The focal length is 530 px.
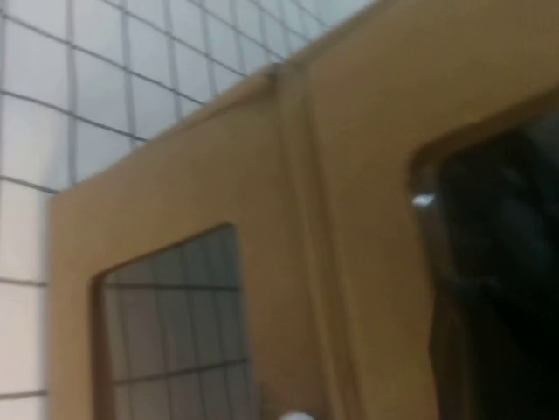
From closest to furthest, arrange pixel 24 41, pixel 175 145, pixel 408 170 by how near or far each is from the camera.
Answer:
pixel 408 170 → pixel 175 145 → pixel 24 41

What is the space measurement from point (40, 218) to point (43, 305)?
0.149 feet

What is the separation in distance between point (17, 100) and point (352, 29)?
0.653ft

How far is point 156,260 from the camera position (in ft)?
0.713

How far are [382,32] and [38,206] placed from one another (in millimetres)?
195

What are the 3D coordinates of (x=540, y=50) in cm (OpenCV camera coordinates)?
(6.5, -4.1, 13.0)

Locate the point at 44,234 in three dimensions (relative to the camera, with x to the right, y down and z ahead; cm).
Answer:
(-11.5, 0.9, 26.8)

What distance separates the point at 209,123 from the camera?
8.13 inches

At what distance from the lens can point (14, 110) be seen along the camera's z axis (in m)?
0.281

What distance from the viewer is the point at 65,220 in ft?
0.845

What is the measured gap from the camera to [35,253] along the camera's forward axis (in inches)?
10.27

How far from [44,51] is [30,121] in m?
0.051

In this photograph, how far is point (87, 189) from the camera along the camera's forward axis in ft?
0.825

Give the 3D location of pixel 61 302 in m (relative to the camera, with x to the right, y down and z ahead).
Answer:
(-0.097, 0.040, 0.244)

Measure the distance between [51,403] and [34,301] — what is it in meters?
0.048

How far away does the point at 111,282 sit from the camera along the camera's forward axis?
232 mm

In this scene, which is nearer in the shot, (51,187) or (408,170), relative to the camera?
(408,170)

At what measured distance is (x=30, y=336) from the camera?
0.800ft

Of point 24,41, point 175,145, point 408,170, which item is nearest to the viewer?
point 408,170

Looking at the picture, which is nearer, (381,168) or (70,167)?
(381,168)

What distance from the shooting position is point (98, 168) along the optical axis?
30.9 cm

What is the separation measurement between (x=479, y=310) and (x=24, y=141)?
25.3cm
